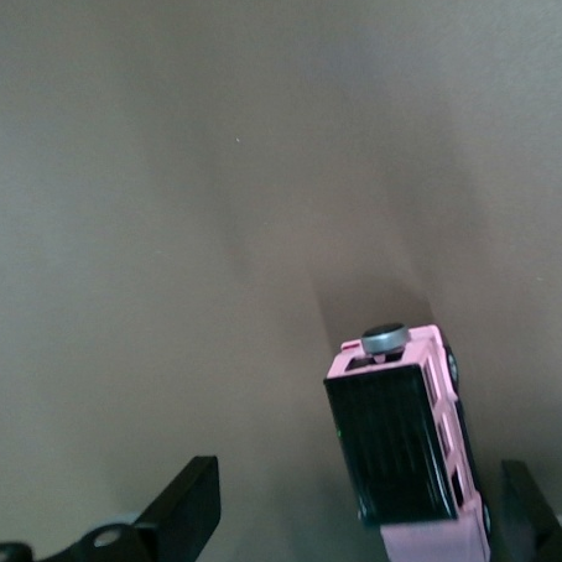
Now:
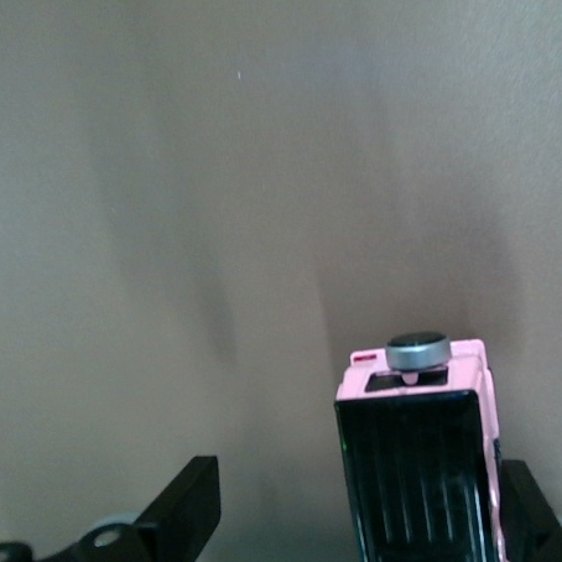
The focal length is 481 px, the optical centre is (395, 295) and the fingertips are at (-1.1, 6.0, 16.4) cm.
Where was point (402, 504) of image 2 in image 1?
[378, 450]
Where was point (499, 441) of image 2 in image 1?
[461, 402]
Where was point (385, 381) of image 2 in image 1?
[361, 363]
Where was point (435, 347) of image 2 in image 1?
[395, 334]
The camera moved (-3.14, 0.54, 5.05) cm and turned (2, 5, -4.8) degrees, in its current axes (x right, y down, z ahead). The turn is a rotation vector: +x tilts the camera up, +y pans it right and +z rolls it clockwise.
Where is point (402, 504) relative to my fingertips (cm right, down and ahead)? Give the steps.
Same point in image 1: (378, 450)
Lens distortion: small
Without the rotation = (378, 450) rotated by (-2, -5, 4.8) degrees = (321, 466)
Shift in x = 321 - 402 = -81 px
Pixels from centre = 321 - 395 = -74 px
Depth = (focal length * move right - pixels from centre * move ahead) / shift = (481 * (-3.14) - (-74) * 5.05) / (-81) = (-1510.34 - (-373.7)) / (-81) = -1136.64 / (-81) = 14.0 cm
Right of the camera = (x - centre x) * depth / focal length = (402 - 395) * 14.0 / 481 = 0.2 cm
Down from the camera = (y - centre y) * depth / focal length = (504 - 295) * 14.0 / 481 = 6.1 cm
From the fingertips = (right, down, depth) - fingertips = (0.2, 6.1, 14.0) - (-1.1, 6.0, 16.4) = (1.3, 0.1, -2.4) cm
Would closing now pinch that exact spot? yes
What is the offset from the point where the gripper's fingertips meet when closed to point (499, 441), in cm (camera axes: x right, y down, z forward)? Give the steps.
Same point in image 1: (461, 402)
Lens distortion: small
Without the rotation = (461, 402) rotated by (-2, -5, 4.8) degrees = (409, 422)
Shift in x = 409 - 499 = -90 px
Pixels from centre = 409 - 395 = 14 px
Depth = (focal length * move right - pixels from centre * move ahead) / shift = (481 * (-3.14) - 14 * 5.05) / (-90) = (-1510.34 - 70.7) / (-90) = -1581.04 / (-90) = 17.6 cm
Right of the camera = (x - centre x) * depth / focal length = (499 - 395) * 17.6 / 481 = 3.8 cm
Down from the camera = (y - centre y) * depth / focal length = (441 - 295) * 17.6 / 481 = 5.3 cm
From the fingertips = (right, down, depth) - fingertips = (3.8, 5.3, 17.6) - (-1.1, 6.0, 16.4) = (4.9, -0.7, 1.2) cm
Would closing now pinch that exact spot? maybe
